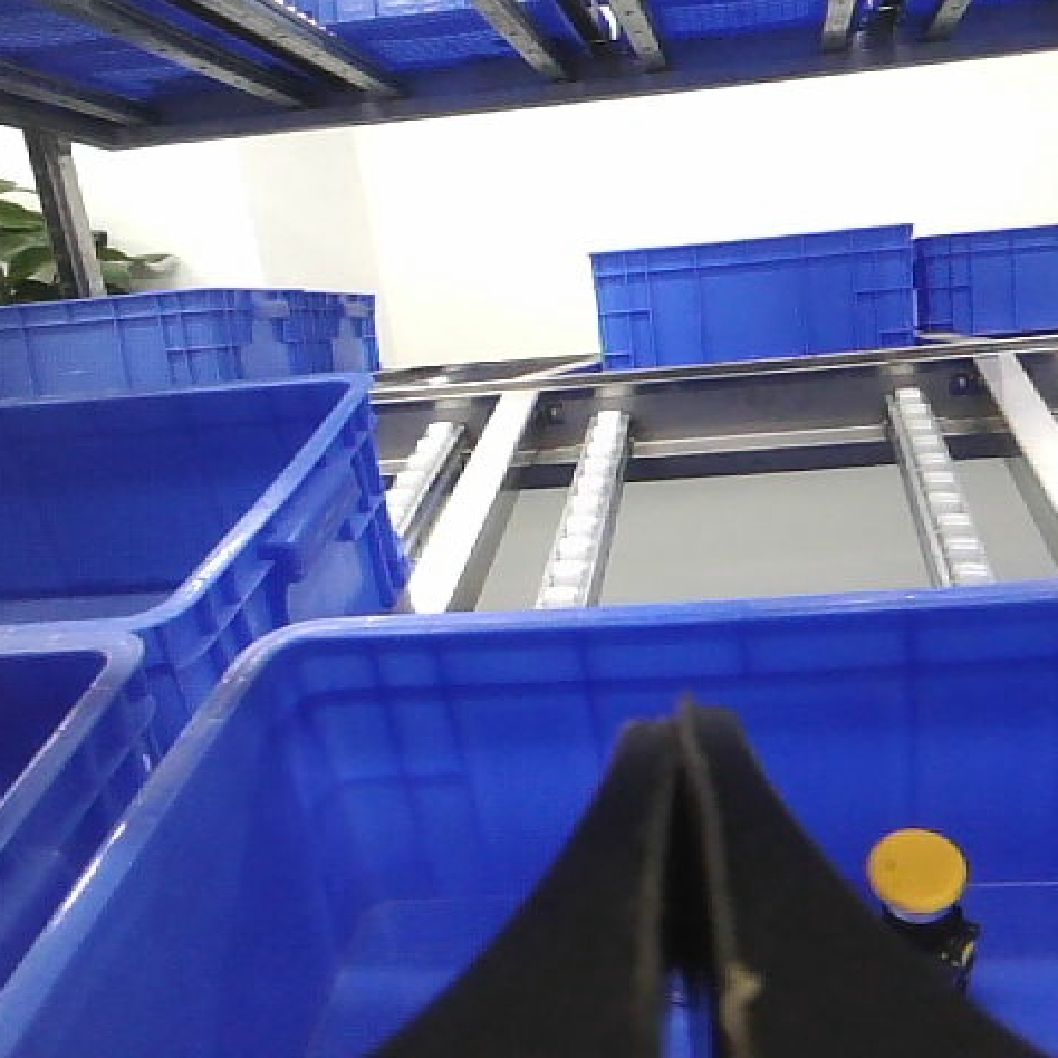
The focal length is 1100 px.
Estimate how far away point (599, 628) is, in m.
0.467
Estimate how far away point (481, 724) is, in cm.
49.4
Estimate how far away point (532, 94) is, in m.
2.111
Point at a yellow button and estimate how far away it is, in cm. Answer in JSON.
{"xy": [916, 867], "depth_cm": 43.7}
